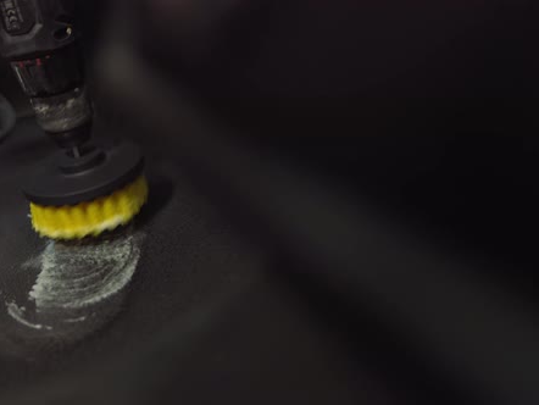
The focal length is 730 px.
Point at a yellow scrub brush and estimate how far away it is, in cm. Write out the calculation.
Location: (88, 192)
Endpoints: (31, 216), (142, 170)
Span in the image = √((142 − 31)² + (216 − 170)²) = 120 px
Physical span ≈ 10.0 cm
Depth = focal length × physical span ÷ span in the image = 730 × 10.0 ÷ 120 = 60.8 cm
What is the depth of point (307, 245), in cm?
57.9
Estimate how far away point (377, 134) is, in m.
0.569
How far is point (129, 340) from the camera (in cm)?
50.4
